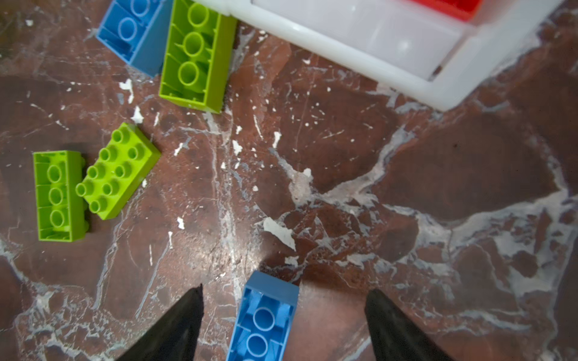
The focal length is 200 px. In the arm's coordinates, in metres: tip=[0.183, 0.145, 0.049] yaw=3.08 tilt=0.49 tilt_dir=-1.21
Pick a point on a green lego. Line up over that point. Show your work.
Green lego: pixel (201, 32)
Spot straight below the gripper: (292, 260)
Offset right in the image ≈ -0.051 m
Offset up in the image ≈ 0.133 m
Image right, in the arm's axes = (cos(yaw), sin(yaw)) = (cos(3.08), sin(3.08)) = (-0.998, 0.062)
Image up, in the arm's axes = (-sin(yaw), cos(yaw)) = (-0.062, -0.998)
Move = offset right × image right + offset up × image up = -0.051 × (-0.998, 0.062) + 0.133 × (-0.062, -0.998) = (0.043, -0.136) m
Target = tip + move = (0.183, 0.145) + (0.043, -0.136) = (0.226, 0.009) m
Distance to move = √(0.043² + (-0.136)²) = 0.143 m
Lined up before the move (within 0.02 m)? 0.143 ≥ 0.02, so no
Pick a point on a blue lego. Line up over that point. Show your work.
Blue lego: pixel (265, 315)
Spot straight below the gripper: (292, 260)
Offset right in the image ≈ -0.014 m
Offset up in the image ≈ -0.024 m
Image right, in the arm's axes = (cos(yaw), sin(yaw)) = (cos(3.08), sin(3.08)) = (-0.998, 0.062)
Image up, in the arm's axes = (-sin(yaw), cos(yaw)) = (-0.062, -0.998)
Move = offset right × image right + offset up × image up = -0.014 × (-0.998, 0.062) + (-0.024) × (-0.062, -0.998) = (0.015, 0.023) m
Target = tip + move = (0.183, 0.145) + (0.015, 0.023) = (0.198, 0.168) m
Distance to move = √(0.015² + 0.023²) = 0.027 m
Lined up before the move (within 0.02 m)? 0.027 ≥ 0.02, so no
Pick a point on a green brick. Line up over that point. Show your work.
Green brick: pixel (63, 226)
Spot straight below the gripper: (292, 260)
Offset right in the image ≈ -0.176 m
Offset up in the image ≈ 0.017 m
Image right, in the arm's axes = (cos(yaw), sin(yaw)) = (cos(3.08), sin(3.08)) = (-0.998, 0.062)
Image up, in the arm's axes = (-sin(yaw), cos(yaw)) = (-0.062, -0.998)
Move = offset right × image right + offset up × image up = -0.176 × (-0.998, 0.062) + 0.017 × (-0.062, -0.998) = (0.175, -0.028) m
Target = tip + move = (0.183, 0.145) + (0.175, -0.028) = (0.358, 0.117) m
Distance to move = √(0.175² + (-0.028)²) = 0.177 m
Lined up before the move (within 0.02 m)? 0.177 ≥ 0.02, so no
